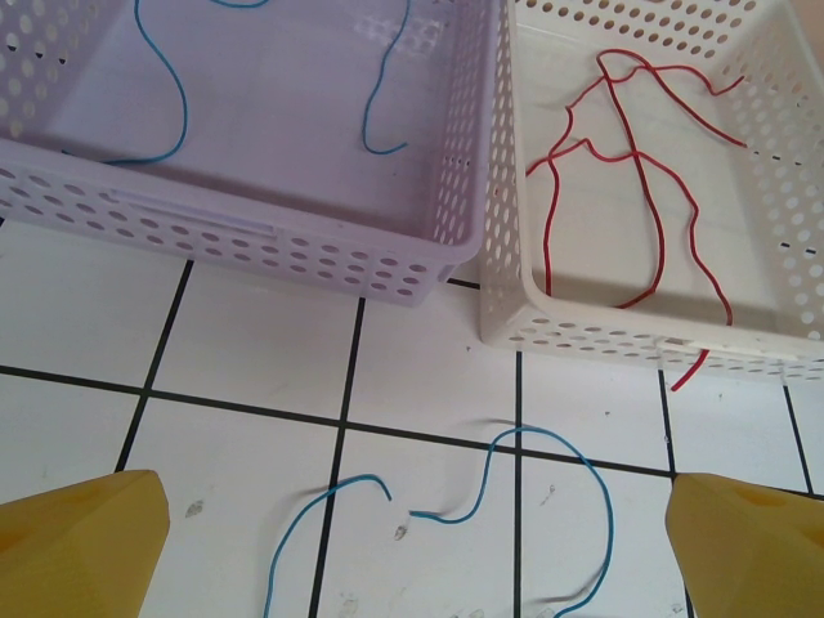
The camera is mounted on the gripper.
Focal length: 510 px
- From the fingertips, how far forward (along the gripper axis) is the white basket @ (760,196) in centimeters?
- approx. 33.6 centimetres
- Figure out whether the white basket @ (760,196) lies left or right of the hand.
- right
